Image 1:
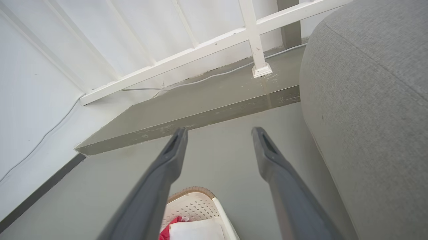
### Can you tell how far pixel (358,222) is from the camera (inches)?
It's about 8.0 in away.

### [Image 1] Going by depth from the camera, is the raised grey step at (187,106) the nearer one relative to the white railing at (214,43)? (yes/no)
no

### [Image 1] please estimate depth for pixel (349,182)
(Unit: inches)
Maybe 8.0 in.

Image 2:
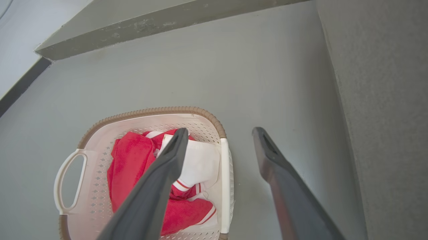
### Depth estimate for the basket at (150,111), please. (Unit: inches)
It's 10.7 in away.

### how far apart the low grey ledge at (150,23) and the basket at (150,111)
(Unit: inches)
Roughly 16.5 in in a straight line.

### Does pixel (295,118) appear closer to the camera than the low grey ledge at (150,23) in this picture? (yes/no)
yes

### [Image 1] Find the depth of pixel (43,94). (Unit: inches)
It's about 26.8 in away.

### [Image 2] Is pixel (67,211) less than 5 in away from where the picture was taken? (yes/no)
no

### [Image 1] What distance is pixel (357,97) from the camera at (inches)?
6.7 in.

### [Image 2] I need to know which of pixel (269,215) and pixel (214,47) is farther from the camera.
Pixel (214,47) is further away.

